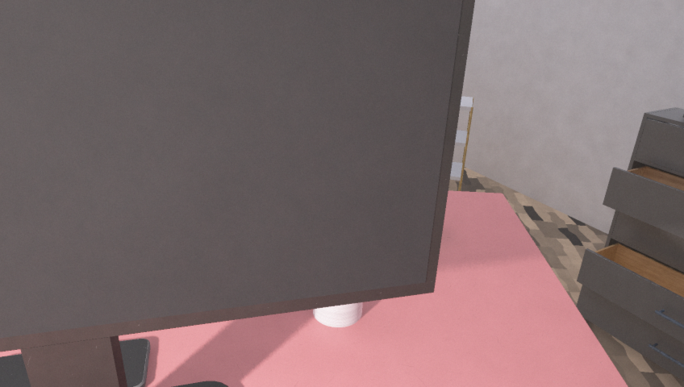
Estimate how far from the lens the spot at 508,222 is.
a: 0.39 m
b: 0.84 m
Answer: b: 0.84 m
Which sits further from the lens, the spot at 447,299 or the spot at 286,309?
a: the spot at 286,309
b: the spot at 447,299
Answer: b: the spot at 447,299
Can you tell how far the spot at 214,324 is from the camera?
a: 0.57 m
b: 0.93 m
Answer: a: 0.57 m
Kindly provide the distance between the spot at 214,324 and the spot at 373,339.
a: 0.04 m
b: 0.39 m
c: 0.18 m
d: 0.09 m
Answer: c: 0.18 m
